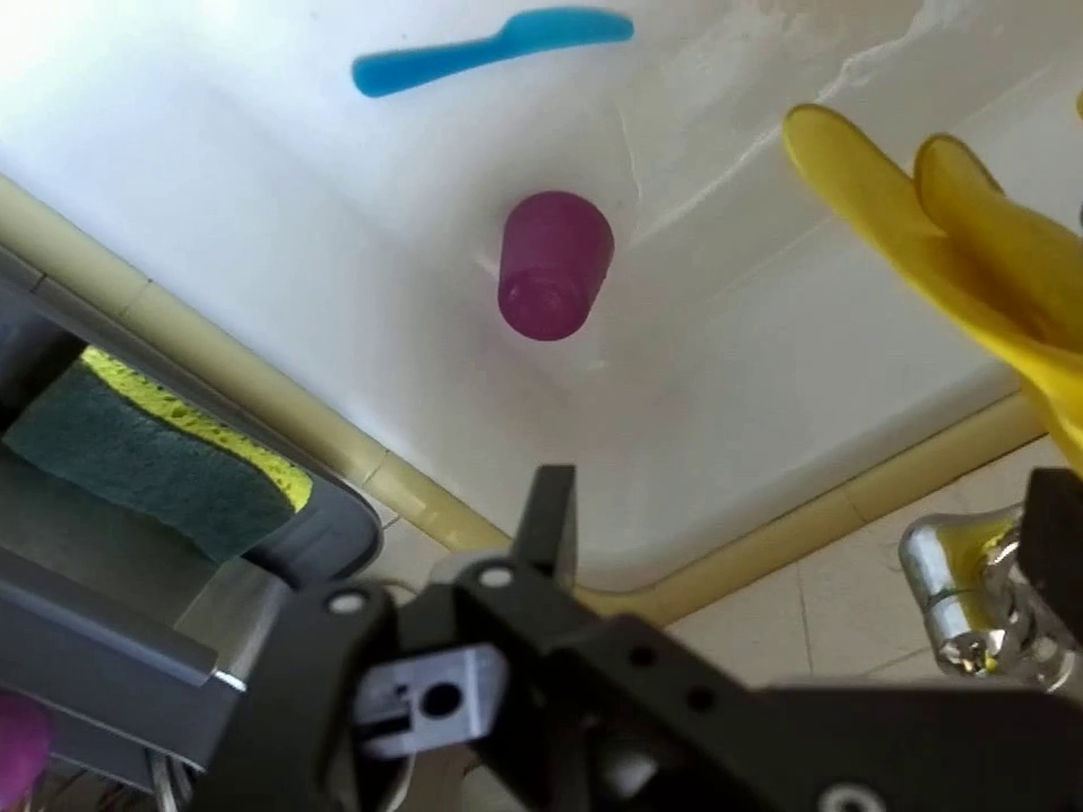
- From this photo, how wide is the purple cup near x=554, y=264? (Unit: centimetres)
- 7.1 centimetres
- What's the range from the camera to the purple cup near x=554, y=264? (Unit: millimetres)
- 509 millimetres
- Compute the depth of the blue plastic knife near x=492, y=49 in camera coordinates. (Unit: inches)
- 19.7 inches
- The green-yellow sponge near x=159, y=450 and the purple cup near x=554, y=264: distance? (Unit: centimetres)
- 23.7 centimetres
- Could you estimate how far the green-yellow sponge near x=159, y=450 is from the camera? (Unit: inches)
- 14.9 inches
